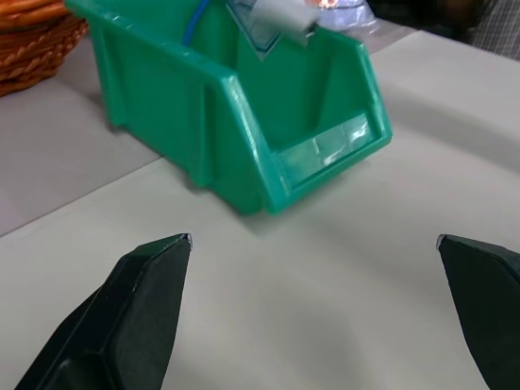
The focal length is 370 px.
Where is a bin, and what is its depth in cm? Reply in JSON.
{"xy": [230, 105], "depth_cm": 15.8}
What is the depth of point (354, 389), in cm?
14.4
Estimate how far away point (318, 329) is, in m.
0.16
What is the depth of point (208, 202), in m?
0.21
